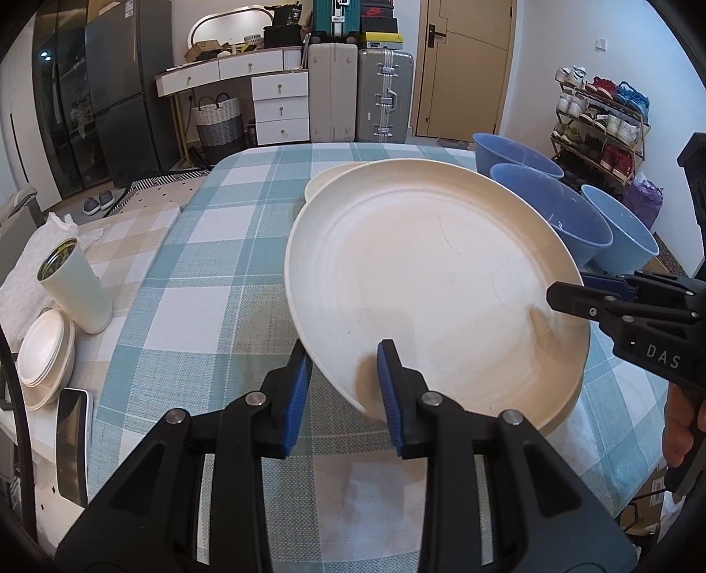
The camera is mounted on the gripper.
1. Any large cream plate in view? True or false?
True
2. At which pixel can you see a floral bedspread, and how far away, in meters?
Not found
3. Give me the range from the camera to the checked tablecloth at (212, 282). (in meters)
0.280 m
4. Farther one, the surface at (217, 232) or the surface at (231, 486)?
The surface at (217, 232)
